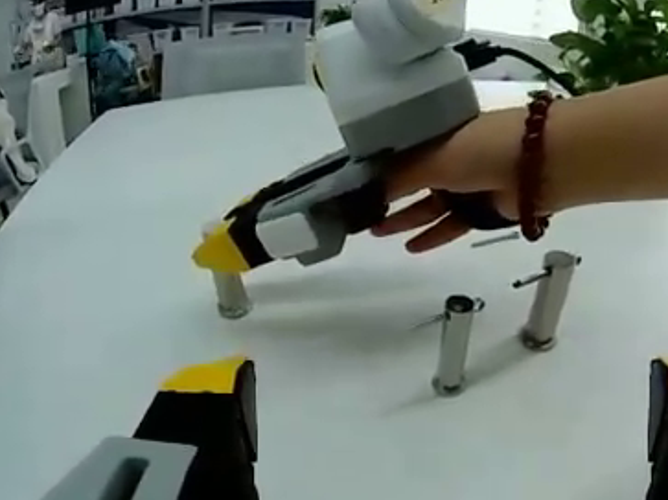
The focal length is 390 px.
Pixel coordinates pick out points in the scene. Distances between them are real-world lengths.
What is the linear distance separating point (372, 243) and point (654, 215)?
33.7cm

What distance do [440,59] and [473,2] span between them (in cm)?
441.4

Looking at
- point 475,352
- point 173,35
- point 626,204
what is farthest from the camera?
point 173,35

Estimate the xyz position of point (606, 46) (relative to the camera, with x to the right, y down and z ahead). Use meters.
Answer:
(0.530, -0.409, 0.561)

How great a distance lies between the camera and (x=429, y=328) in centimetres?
24.6

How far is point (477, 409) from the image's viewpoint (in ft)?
0.621

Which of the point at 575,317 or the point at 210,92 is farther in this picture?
the point at 210,92

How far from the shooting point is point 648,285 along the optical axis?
24.8 centimetres

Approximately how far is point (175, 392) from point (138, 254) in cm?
27.4

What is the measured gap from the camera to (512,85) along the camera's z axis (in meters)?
1.078

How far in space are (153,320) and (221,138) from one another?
1.377ft

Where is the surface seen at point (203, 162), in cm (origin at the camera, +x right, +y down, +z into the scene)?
(-18.8, -11.3, 51.8)

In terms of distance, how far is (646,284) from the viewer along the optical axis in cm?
24.9

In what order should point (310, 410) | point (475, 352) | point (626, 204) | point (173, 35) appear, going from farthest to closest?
point (173, 35)
point (626, 204)
point (475, 352)
point (310, 410)

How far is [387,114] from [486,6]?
4.214 m

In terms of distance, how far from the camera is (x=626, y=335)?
8.26 inches

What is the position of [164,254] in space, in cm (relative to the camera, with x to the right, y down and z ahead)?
(-15.5, 0.9, 33.1)

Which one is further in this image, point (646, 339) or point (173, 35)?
point (173, 35)

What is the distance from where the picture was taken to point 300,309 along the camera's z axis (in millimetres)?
269

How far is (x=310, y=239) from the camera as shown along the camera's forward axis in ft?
0.619

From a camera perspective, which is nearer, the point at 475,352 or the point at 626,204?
the point at 475,352

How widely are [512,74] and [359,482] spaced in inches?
146.94

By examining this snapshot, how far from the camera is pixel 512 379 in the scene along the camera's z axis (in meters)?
0.201
